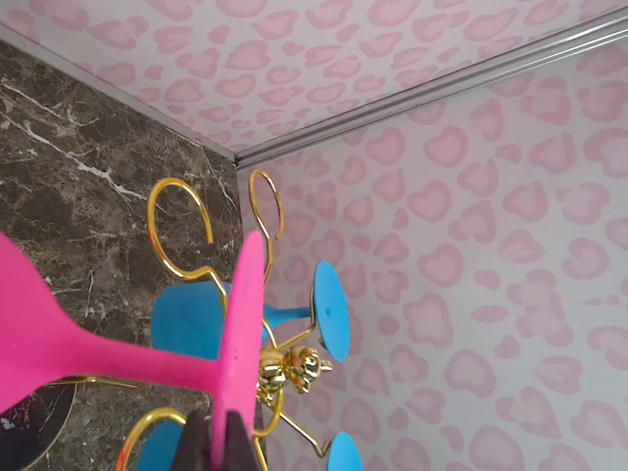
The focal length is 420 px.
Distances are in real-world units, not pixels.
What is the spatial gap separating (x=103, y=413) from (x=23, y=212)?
0.798ft

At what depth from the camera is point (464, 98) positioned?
2.770ft

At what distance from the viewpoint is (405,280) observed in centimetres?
85.7

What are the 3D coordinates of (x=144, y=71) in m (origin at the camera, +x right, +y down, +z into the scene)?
(-0.263, -0.240, 0.606)

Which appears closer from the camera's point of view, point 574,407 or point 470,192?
point 574,407

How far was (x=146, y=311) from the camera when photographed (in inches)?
22.78

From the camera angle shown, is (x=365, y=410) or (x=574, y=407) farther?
(x=365, y=410)

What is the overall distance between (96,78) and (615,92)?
80.0 cm

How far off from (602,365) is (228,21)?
0.713 meters

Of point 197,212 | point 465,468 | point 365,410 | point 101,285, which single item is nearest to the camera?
point 101,285

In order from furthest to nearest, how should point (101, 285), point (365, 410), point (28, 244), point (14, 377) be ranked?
1. point (365, 410)
2. point (101, 285)
3. point (28, 244)
4. point (14, 377)

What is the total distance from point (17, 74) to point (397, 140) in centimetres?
67.7

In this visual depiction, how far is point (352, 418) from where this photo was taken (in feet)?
2.836

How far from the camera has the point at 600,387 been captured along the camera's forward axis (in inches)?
29.52

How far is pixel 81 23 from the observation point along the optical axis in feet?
1.575

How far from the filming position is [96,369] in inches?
4.35

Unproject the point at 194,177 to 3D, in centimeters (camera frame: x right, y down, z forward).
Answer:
(-22.3, -10.0, 75.6)

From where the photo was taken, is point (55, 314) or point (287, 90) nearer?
point (55, 314)

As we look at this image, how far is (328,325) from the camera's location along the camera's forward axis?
359mm

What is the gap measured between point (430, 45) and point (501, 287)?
0.391 meters

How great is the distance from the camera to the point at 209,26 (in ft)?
1.823

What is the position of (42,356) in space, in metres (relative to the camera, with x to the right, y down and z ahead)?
(-0.075, 0.032, 0.108)

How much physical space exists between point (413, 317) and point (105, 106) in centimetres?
63.4
